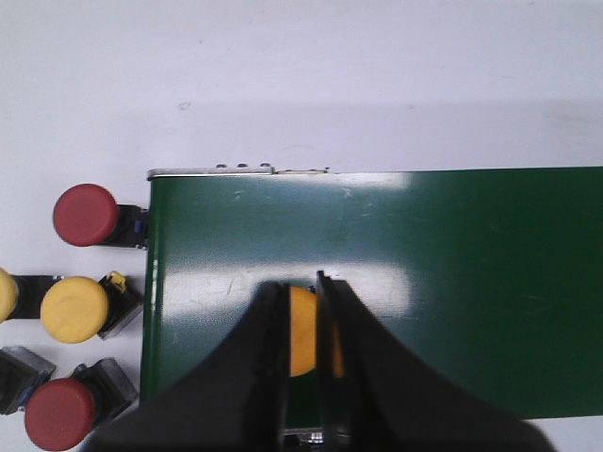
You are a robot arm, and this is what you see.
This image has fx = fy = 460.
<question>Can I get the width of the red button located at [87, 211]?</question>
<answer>37 millimetres.</answer>
